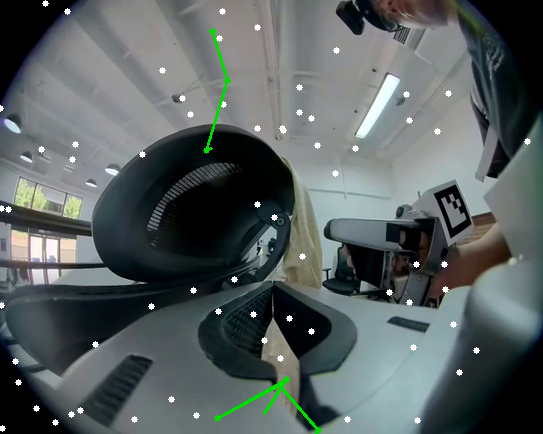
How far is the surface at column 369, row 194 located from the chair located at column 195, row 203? about 3.25 meters
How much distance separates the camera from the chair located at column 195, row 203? about 0.12 meters
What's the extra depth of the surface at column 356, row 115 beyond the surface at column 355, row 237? about 1.68 meters
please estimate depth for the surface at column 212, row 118 about 2.36 meters
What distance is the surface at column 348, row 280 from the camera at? about 1.86 meters
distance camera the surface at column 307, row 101 about 1.76 meters
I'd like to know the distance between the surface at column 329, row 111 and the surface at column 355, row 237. about 2.86 meters
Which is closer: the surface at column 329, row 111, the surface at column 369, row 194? the surface at column 329, row 111
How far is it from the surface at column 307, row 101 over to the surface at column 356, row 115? about 1.01 meters
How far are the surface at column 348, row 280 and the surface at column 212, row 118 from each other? about 4.32 meters
